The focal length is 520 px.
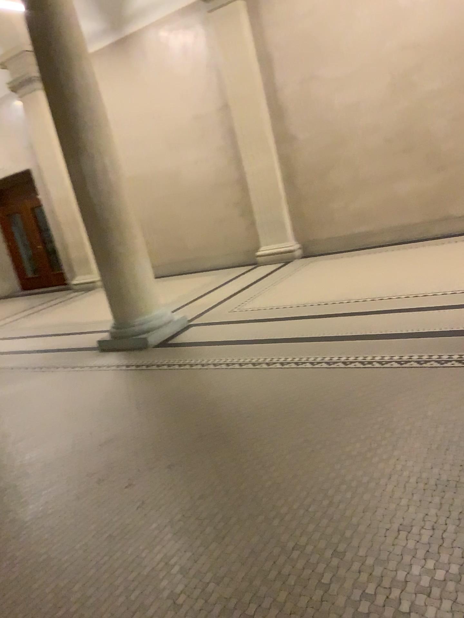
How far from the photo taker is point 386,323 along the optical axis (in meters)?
4.19

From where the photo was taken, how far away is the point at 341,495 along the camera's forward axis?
7.27 ft

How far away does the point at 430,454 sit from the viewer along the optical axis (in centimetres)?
235

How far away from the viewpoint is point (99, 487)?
2.73 metres

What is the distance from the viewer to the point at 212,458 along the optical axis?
9.06 feet

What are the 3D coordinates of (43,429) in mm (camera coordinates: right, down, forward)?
(-1349, 919, 3709)

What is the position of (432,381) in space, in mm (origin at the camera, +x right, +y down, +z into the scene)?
(1188, 467, 3033)

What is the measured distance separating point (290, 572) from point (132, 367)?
3026 mm

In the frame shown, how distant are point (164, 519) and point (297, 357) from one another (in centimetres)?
191

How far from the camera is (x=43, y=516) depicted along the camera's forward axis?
102 inches

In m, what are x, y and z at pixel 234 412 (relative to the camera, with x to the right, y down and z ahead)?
(0.02, 0.70, 3.25)

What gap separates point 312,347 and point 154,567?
2374mm

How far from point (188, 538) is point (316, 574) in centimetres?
59

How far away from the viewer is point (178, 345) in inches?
194

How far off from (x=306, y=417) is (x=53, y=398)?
7.74 feet

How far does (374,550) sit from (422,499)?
336mm

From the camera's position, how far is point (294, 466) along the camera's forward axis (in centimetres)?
251

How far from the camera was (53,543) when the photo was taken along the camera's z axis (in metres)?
2.35
